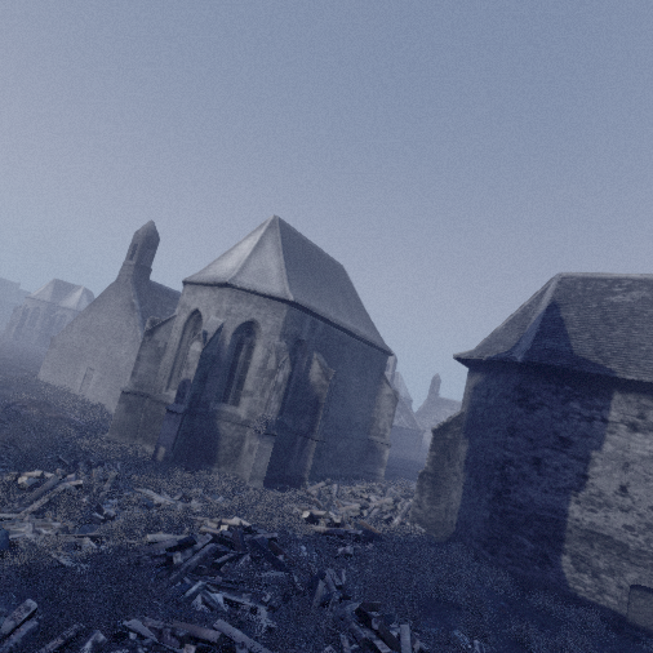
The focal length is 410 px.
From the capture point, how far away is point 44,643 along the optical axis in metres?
5.22

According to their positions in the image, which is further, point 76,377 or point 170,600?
point 76,377

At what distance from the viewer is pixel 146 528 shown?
31.9 ft

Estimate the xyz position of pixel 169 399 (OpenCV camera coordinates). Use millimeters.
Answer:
(-6514, 3023, 16885)

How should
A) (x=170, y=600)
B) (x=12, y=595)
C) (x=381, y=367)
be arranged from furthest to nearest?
(x=381, y=367) → (x=170, y=600) → (x=12, y=595)

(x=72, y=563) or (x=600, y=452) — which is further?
(x=600, y=452)

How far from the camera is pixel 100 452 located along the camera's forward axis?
48.1ft

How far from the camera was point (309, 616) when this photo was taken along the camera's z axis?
754 centimetres

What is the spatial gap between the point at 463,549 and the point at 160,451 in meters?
11.0

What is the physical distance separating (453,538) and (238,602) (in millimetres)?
10684

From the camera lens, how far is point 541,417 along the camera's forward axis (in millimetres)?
14098

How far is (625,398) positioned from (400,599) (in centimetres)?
915

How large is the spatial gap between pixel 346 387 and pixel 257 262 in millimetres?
8220

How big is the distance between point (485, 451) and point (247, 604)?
419 inches

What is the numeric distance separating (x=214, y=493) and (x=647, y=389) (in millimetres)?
13867

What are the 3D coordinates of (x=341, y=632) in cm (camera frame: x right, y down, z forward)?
(24, 551, 755)

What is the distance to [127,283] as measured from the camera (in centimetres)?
2791

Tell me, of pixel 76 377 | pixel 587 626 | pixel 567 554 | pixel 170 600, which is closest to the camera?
pixel 170 600

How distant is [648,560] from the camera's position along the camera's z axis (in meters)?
11.9

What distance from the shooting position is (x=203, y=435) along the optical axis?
1608cm

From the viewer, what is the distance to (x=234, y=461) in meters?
16.4

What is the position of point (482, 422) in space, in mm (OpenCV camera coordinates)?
(5901, 3685, 16108)
